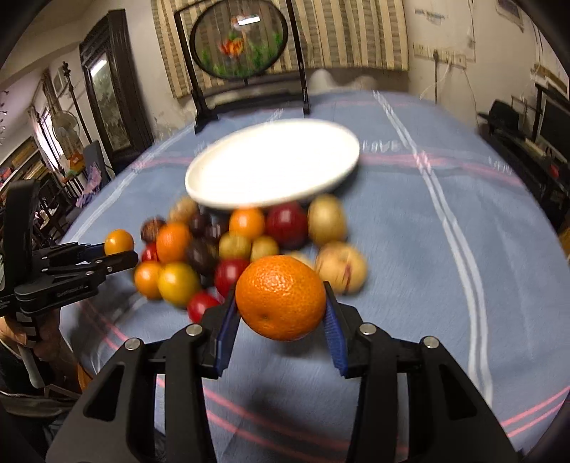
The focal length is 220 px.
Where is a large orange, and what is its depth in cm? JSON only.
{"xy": [280, 295], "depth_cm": 9.0}
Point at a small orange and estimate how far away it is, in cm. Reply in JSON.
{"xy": [173, 238], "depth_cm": 19.4}
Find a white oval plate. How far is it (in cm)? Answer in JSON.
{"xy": [291, 160], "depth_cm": 32.4}
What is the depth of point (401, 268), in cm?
16.7
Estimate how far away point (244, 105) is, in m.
0.591
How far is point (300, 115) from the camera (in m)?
0.540
